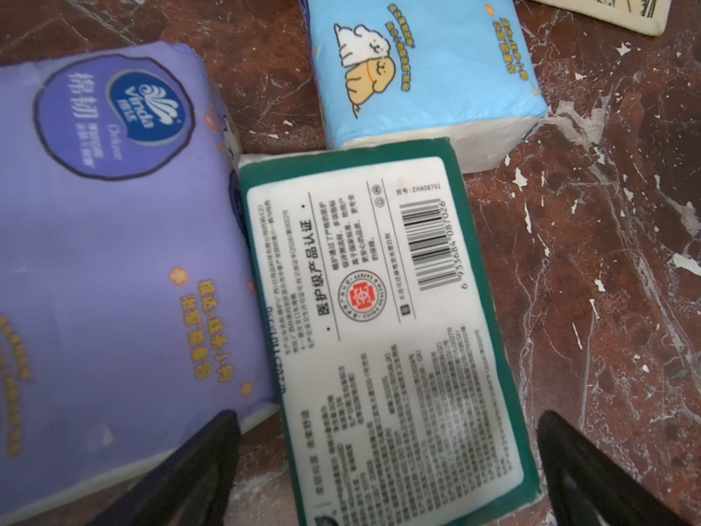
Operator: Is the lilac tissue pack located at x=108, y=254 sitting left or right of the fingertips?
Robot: Left
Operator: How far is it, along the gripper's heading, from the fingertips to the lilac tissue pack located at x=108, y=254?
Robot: 2.1 cm
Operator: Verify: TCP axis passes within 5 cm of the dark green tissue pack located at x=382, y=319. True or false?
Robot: True
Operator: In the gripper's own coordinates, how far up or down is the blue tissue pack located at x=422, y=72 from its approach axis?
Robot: 9.8 cm up
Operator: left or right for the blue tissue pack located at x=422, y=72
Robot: Right
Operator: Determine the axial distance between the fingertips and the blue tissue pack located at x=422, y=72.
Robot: 8.0 cm
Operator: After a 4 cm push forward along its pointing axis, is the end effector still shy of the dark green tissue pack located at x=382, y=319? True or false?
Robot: False
